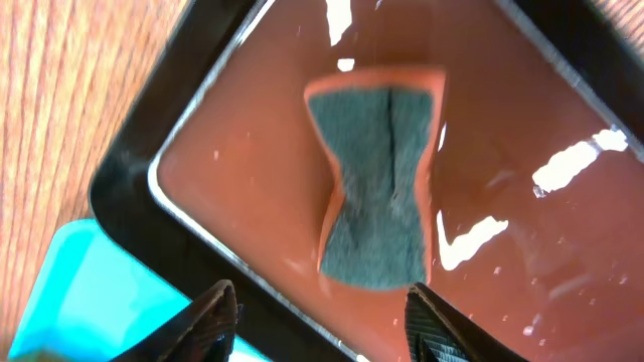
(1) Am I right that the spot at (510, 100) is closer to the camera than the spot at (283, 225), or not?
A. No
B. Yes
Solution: B
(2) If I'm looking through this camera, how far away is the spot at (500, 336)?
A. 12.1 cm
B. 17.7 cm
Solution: B
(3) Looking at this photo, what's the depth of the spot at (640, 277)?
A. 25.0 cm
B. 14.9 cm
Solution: B
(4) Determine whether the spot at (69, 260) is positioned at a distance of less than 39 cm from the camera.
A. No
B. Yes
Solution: B
